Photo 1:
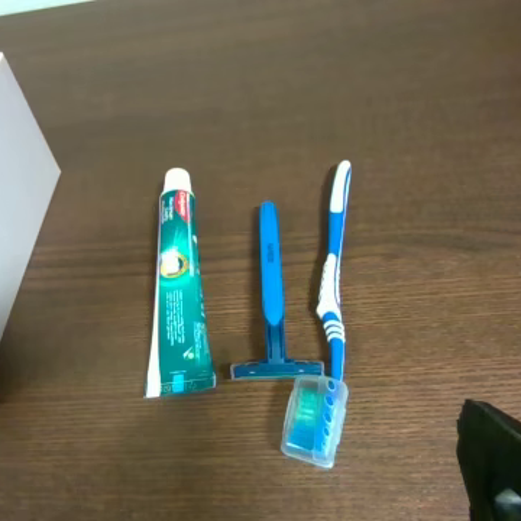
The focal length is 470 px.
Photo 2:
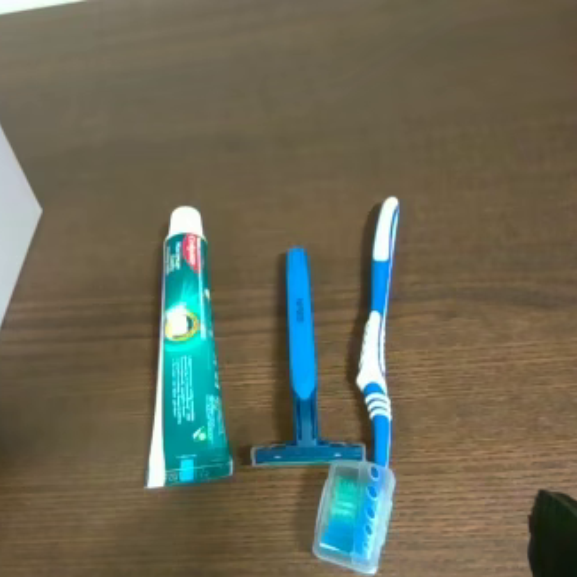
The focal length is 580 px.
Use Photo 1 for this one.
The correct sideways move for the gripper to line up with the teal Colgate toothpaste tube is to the left.
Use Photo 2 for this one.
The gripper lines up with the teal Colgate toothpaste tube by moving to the left.
